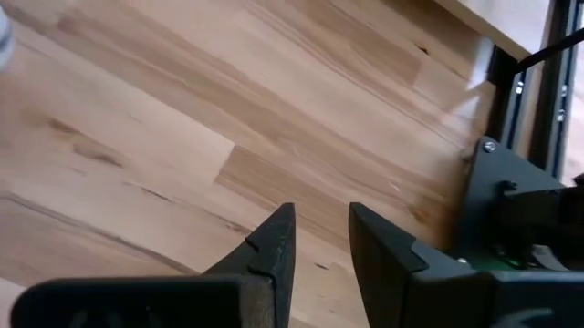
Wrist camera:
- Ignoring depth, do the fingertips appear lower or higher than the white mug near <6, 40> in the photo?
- Lower
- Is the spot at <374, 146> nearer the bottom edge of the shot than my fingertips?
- No
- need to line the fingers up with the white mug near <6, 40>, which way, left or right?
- Left
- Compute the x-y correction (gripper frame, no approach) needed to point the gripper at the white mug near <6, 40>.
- 19.4 centimeters left, then 6.4 centimeters up
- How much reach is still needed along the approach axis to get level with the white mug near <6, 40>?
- 10.5 centimeters
